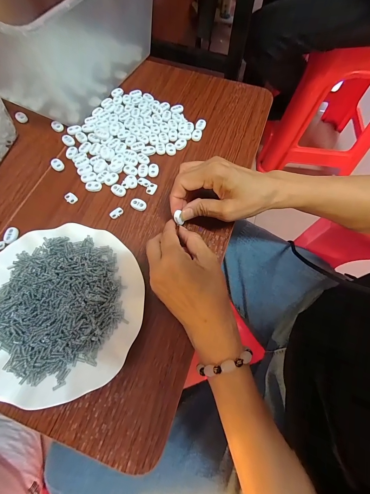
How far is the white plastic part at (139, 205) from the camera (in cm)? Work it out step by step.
Endpoints: (130, 204), (146, 204)
Real size ~ 2.3 cm
Size in the image = 146 - 130 = 16 px
Focal length ~ 230 px
Distance = focal length * real size / size in the image = 230 * 2.3 / 16 = 33.1 cm
